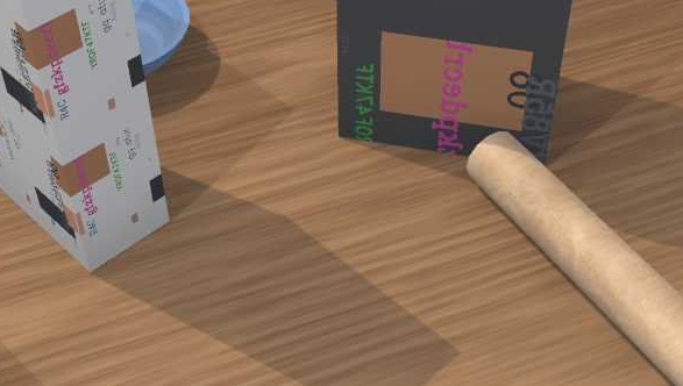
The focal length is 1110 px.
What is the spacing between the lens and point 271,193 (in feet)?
1.553

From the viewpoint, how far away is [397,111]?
47.8 cm

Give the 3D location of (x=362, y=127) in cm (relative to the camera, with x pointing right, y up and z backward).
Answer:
(0.9, 2.9, -48.9)

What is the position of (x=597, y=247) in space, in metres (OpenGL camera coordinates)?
(0.096, -0.020, -0.418)

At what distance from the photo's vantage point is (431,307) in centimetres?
43.0

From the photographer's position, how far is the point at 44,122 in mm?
390

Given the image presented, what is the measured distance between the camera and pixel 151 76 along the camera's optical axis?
52.8 centimetres

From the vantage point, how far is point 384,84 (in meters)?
0.469

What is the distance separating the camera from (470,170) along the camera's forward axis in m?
0.463

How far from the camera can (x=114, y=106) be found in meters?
0.403

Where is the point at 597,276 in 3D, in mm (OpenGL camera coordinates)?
(95, -31, -414)

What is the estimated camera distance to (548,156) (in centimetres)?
48.8
